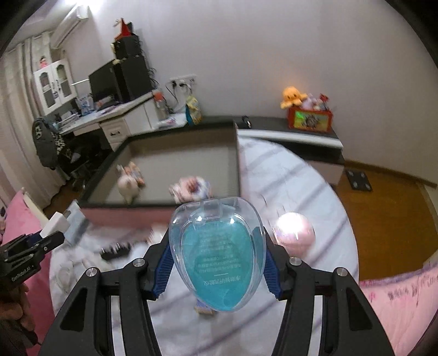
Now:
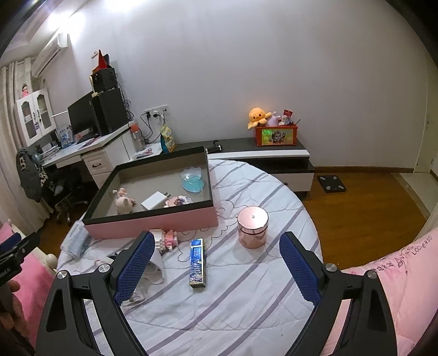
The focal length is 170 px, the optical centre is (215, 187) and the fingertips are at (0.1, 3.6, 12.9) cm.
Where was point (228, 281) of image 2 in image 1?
[241, 312]
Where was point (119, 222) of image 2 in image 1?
[118, 209]
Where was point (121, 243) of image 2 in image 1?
[120, 234]
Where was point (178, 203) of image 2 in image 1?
[194, 189]
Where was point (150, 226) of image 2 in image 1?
[156, 217]
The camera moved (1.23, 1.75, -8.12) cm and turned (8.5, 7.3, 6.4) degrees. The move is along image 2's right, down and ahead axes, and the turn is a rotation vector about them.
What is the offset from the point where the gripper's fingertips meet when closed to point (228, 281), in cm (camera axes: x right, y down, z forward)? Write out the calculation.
Match in image 1: (241, 312)
Lens distortion: too large to triangulate
Depth: about 20.5 cm
Right of the camera: about 1.7 cm
Down from the camera: about 12.8 cm
Offset = (right, down, depth) - fingertips = (1.7, 12.8, 20.5) - (0.1, 3.6, 12.9) = (1.6, 9.2, 7.6) cm
Between the fingers? no
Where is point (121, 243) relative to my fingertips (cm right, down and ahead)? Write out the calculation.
Match in image 1: (120, 234)
Lens distortion: significant, but it mostly cancels in the depth
With the camera's turn undone = (120, 234) rotated by (-8.5, -7.3, -6.4) degrees = (90, 282)
Shift in y = 282 - 243 = 39 px
Pixels from centre = 282 - 187 = 95 px
Depth = (focal length * move down - pixels from centre * move ahead) / shift = (170 * 1.75 - 95 * (-8.12)) / 39 = (297.5 - (-771.4)) / 39 = 1068.9 / 39 = 27.4 cm
Right of the camera: about -17.8 cm
Down from the camera: about 10.6 cm
Offset = (right, down, depth) - fingertips = (-17.8, 10.6, 27.4) - (0.1, 3.6, 12.9) = (-17.9, 7.0, 14.5) cm
Between the fingers? no
